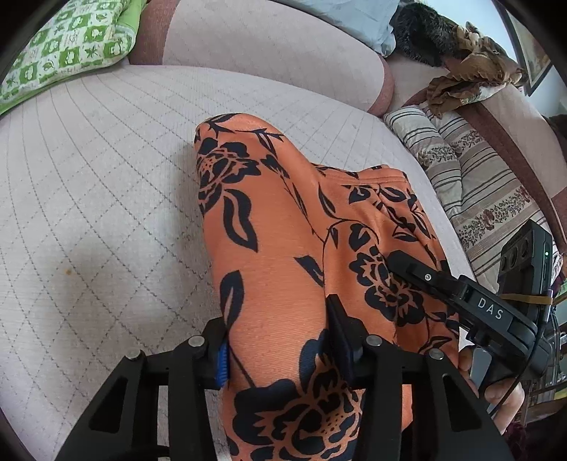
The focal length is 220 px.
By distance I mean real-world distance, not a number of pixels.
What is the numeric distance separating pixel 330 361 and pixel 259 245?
6.1 cm

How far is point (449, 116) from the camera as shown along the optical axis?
1.642 feet

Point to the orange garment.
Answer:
(283, 248)

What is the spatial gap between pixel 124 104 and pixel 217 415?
37.5 centimetres

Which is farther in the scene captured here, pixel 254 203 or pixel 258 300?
pixel 254 203

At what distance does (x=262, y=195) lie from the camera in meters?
0.108

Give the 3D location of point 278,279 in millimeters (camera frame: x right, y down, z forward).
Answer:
(-2, 15, 88)

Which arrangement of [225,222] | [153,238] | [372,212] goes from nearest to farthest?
[225,222]
[153,238]
[372,212]

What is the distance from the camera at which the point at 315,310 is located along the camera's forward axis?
0.293ft

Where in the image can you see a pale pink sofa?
[88,212]

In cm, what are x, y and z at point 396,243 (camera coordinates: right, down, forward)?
(9.7, 0.0, 16.7)

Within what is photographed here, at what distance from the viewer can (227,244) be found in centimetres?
9.6

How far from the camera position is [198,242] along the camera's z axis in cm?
16.8

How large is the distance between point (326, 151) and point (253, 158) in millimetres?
232

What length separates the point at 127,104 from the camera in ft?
0.663

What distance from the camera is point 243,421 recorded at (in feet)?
0.213

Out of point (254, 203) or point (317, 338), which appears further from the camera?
point (254, 203)

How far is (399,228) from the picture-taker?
0.173 metres

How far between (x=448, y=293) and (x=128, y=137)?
33.7cm
